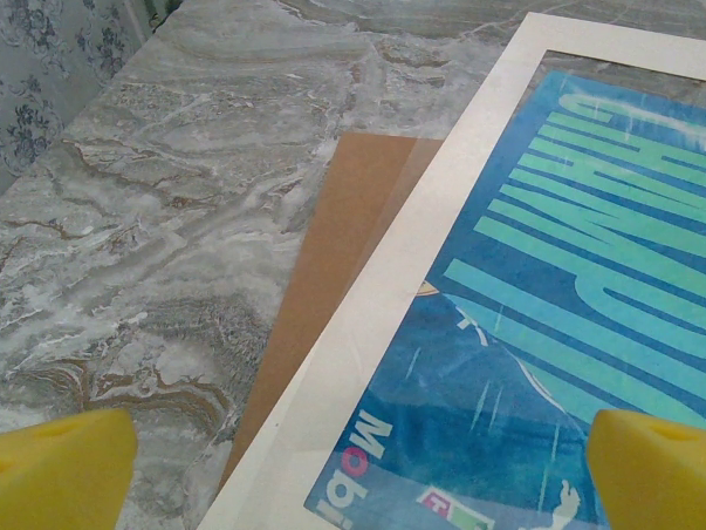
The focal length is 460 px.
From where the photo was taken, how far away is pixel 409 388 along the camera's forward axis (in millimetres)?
160

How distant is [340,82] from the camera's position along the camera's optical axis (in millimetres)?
287

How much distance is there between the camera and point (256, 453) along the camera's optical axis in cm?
15.0

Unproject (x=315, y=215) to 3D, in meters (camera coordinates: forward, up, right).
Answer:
(0.216, 0.023, -0.018)

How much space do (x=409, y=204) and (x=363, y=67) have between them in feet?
0.426

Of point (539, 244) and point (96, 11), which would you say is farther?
point (96, 11)

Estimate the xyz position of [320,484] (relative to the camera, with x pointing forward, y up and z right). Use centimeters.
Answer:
(14.3, -6.9, -1.0)

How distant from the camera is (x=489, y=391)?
158 millimetres

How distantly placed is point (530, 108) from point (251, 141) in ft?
0.523

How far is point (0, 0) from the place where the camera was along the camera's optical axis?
0.281m

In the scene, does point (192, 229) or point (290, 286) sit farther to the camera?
point (192, 229)

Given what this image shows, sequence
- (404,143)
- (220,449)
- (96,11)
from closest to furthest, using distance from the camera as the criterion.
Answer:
1. (220,449)
2. (404,143)
3. (96,11)

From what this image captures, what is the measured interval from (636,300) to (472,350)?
7.0 centimetres

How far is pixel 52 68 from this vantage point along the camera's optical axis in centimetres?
32.1

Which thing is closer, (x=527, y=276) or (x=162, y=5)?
(x=527, y=276)

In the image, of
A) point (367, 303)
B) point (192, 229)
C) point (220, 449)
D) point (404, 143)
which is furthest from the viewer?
point (404, 143)

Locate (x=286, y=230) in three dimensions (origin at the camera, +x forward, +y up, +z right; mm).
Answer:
(211, 16, -31)

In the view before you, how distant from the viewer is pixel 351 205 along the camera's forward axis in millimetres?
218

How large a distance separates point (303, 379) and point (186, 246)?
88 mm

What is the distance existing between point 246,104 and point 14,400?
193mm

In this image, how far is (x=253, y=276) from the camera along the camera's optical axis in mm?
196

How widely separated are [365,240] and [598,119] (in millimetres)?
155

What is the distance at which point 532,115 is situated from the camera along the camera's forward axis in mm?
256
